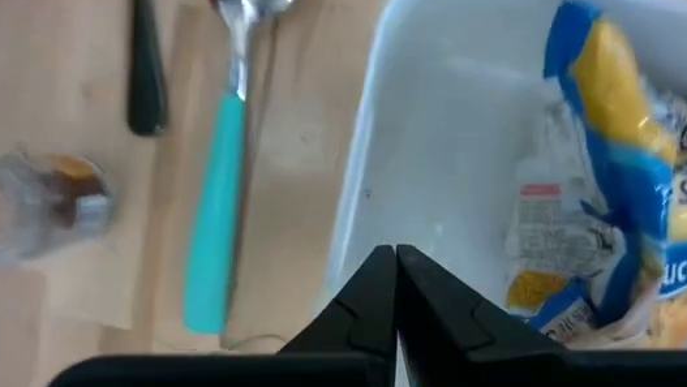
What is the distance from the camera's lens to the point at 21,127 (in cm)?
20.2

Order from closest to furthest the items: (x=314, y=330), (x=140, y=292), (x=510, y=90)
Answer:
(x=314, y=330) < (x=510, y=90) < (x=140, y=292)

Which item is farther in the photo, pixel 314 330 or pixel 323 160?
pixel 323 160

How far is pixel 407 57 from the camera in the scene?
7.23 inches

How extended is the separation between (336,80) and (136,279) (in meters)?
0.136

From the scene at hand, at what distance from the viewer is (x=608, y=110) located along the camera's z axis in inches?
4.04

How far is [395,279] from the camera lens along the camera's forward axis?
84 mm

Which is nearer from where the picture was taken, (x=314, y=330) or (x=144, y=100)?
(x=314, y=330)

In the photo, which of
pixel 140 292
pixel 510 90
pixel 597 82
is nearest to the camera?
pixel 597 82

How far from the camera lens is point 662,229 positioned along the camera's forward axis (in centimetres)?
9.8

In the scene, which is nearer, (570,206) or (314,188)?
(570,206)

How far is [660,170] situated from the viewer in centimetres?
9.8

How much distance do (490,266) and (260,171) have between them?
117mm

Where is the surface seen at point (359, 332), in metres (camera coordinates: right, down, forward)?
(0.002, 0.021, 0.063)

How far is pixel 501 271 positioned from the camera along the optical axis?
196 mm

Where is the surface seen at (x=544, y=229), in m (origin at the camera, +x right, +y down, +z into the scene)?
(0.062, 0.011, 0.128)

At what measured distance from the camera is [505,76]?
0.612 ft

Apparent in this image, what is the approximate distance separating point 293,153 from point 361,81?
45 mm

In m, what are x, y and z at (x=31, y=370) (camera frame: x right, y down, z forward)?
(-0.157, 0.090, 0.218)

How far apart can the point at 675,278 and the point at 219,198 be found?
17.3cm

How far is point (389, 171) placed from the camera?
196 millimetres

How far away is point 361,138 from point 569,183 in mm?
94

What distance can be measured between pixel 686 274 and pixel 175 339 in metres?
0.214
